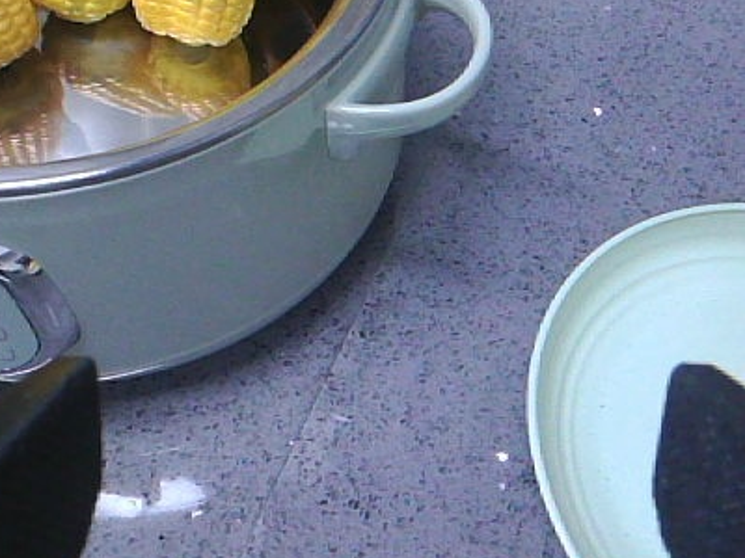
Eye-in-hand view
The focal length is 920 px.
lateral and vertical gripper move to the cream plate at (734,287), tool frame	right: 141 mm; down: 97 mm
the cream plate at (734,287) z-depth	374 mm
